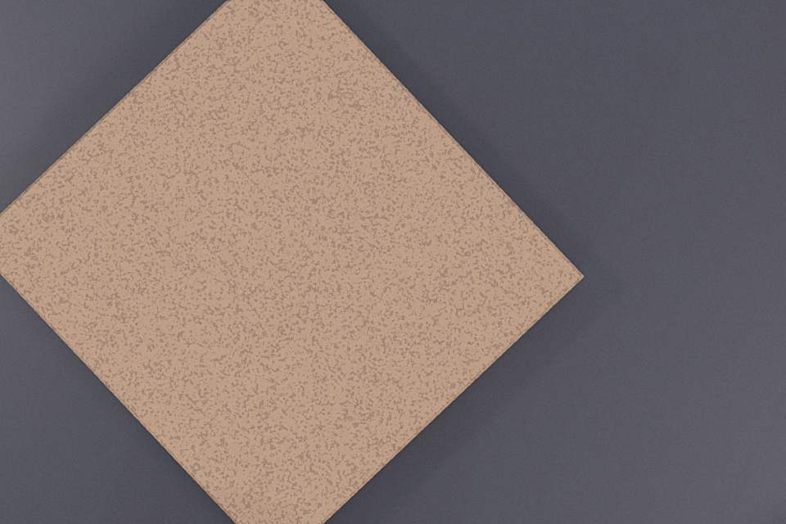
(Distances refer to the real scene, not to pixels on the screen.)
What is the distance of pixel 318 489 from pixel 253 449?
0.064 feet

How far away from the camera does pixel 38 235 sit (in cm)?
43.9

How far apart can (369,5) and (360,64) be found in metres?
0.029

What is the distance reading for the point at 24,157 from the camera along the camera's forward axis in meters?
0.462

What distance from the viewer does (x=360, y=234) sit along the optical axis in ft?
1.441

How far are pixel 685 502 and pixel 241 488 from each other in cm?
12.0

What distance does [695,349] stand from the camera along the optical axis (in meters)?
0.461

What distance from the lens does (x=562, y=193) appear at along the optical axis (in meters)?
0.462

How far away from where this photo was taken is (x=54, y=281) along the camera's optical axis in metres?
0.439

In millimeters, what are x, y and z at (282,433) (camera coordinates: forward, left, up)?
(438, 28, -44)

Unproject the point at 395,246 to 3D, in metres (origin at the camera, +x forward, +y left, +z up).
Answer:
(0.439, -0.001, 0.004)

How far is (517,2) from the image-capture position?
463mm

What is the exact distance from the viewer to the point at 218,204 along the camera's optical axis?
43.9 cm

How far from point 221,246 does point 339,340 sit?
0.126 feet

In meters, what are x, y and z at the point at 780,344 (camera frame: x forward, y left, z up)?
(0.461, -0.104, -0.022)

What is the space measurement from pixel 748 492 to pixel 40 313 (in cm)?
19.3

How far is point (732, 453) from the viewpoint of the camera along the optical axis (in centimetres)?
46.1

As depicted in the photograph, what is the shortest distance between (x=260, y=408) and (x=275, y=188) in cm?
5.6
